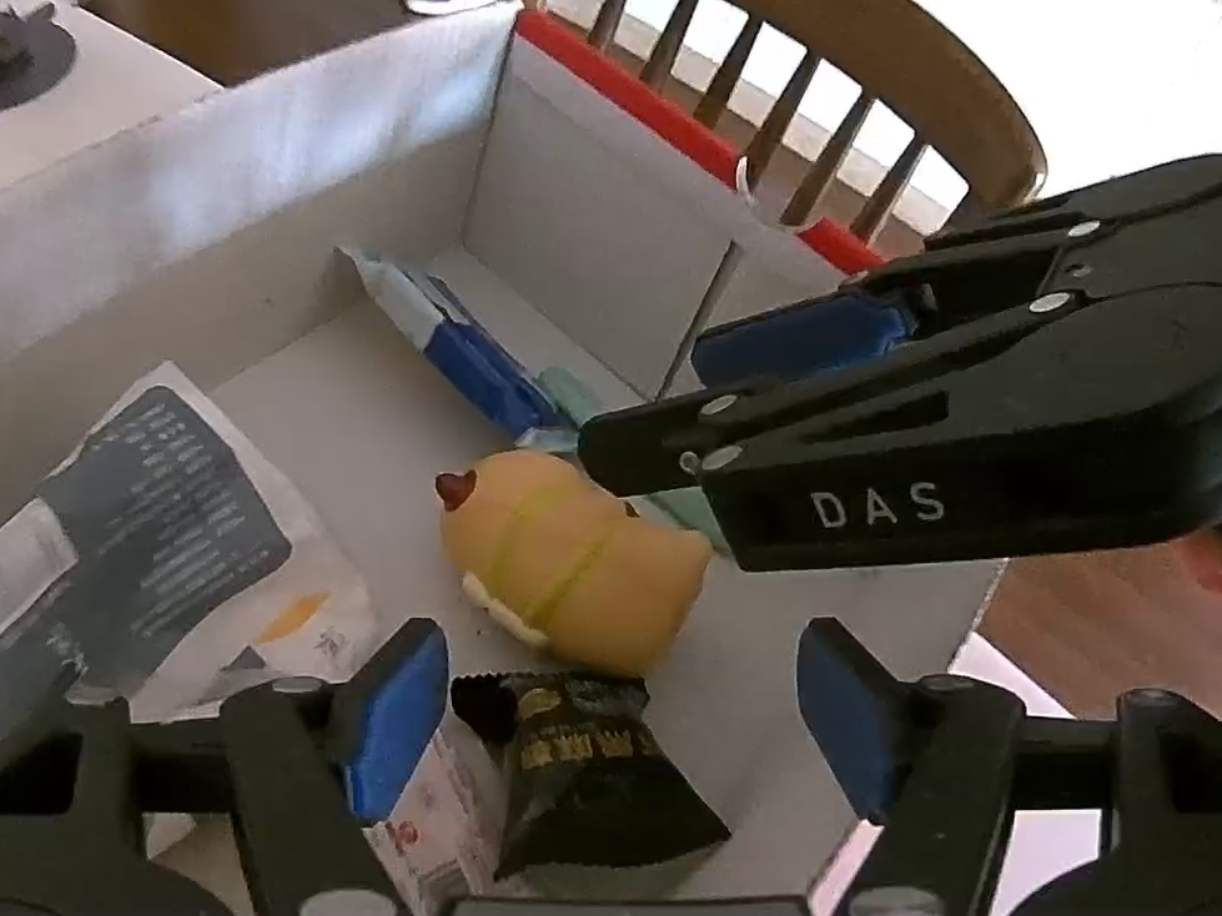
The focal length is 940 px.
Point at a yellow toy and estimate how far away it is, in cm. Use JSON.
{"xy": [594, 583], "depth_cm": 23.8}
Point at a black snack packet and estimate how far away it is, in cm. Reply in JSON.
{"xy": [594, 796], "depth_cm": 19.9}
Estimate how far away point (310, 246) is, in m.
0.28
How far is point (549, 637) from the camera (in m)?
0.24
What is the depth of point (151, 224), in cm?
21.7
